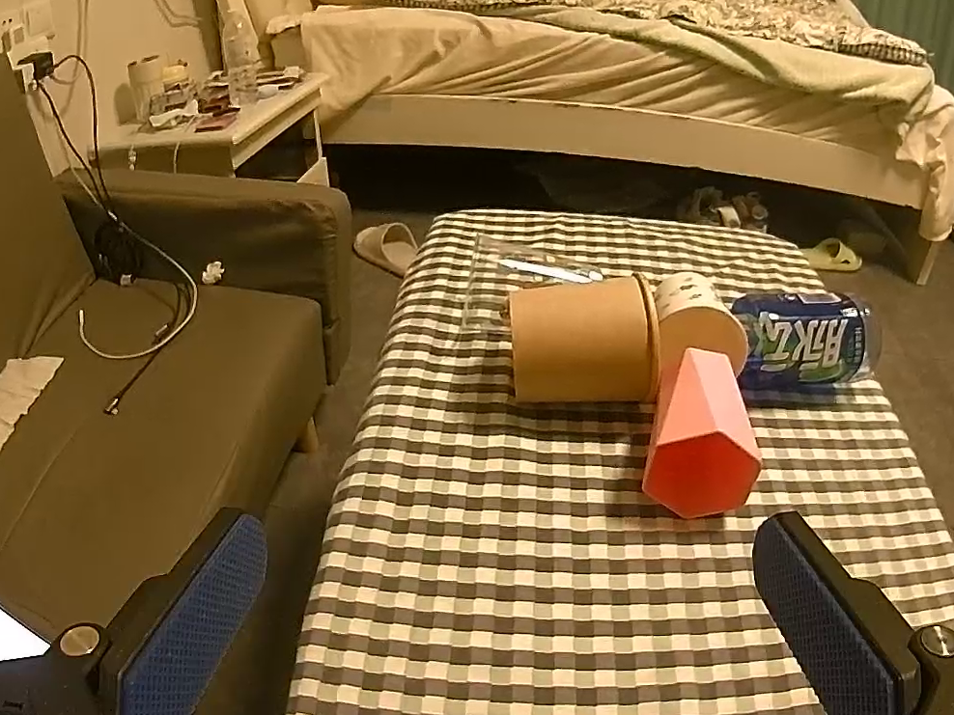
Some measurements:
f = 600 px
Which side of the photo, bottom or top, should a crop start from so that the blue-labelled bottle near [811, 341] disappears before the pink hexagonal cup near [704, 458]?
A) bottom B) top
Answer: B
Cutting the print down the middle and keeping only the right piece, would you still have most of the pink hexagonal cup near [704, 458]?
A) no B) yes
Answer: B
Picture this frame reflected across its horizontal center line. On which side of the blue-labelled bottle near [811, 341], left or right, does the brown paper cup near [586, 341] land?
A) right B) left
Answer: B
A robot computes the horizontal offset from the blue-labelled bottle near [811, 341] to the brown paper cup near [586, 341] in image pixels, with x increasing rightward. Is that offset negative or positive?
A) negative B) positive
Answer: A
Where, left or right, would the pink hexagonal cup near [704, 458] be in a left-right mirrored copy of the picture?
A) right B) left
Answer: B
